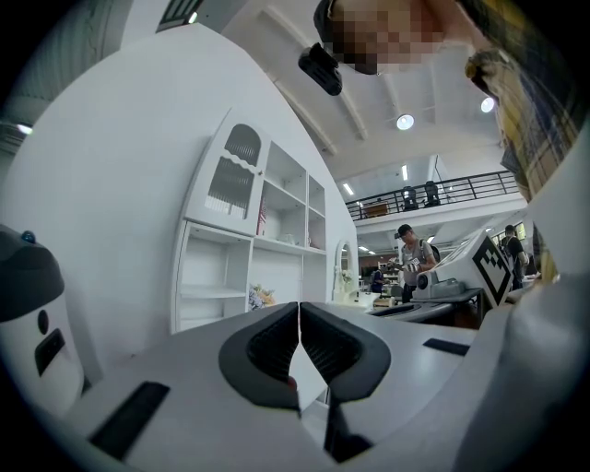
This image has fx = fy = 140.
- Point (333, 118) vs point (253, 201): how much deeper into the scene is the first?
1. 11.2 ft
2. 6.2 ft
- 1
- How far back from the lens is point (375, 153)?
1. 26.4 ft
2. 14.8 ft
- 2
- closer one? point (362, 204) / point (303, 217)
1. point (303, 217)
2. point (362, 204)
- 1
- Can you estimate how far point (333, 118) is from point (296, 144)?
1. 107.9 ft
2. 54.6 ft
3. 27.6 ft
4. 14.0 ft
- 4
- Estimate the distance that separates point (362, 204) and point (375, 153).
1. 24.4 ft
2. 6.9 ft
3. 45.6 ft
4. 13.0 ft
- 2
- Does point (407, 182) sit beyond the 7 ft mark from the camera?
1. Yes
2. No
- 1
